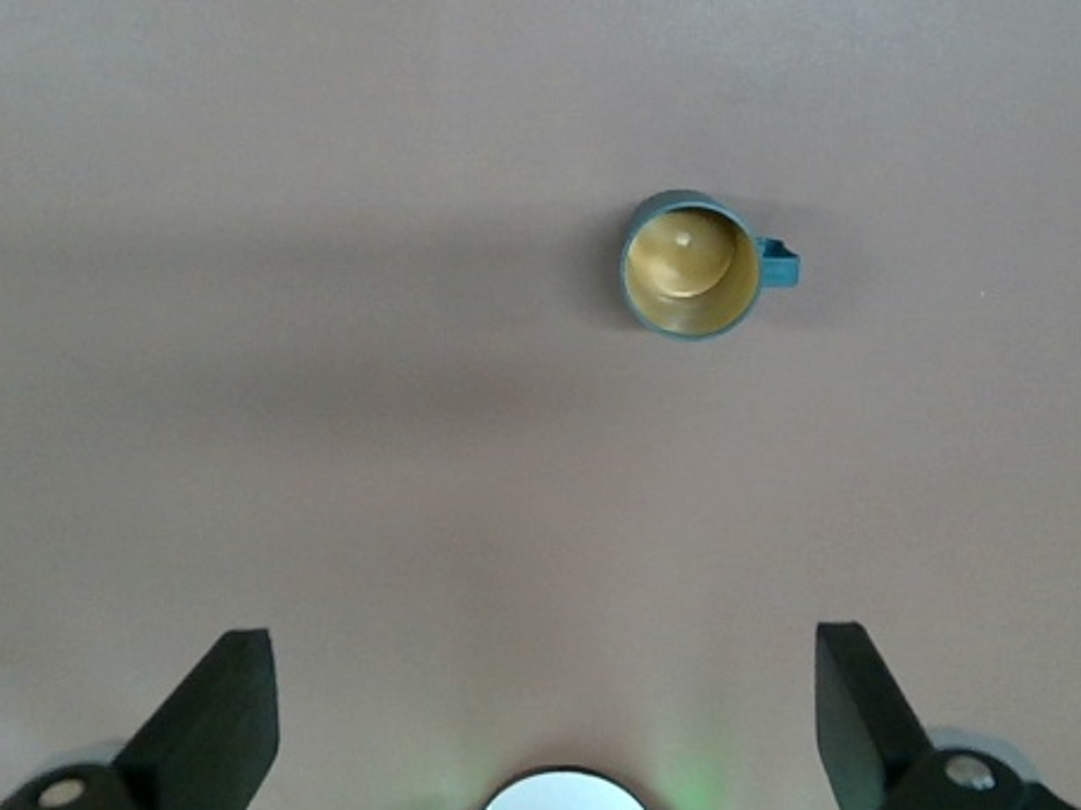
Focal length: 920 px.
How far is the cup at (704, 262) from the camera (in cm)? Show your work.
True size ≈ 9.2 cm
Opposite edges: (660, 332), (736, 214)
Apparent size = √((736 - 660)² + (332 - 214)²) = 140 px
Depth = focal length · true size / apparent size = 920 · 9.2 / 140 = 60.5 cm
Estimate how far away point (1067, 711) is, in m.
0.691
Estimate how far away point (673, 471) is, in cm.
65.9
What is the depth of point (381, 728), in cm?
71.7
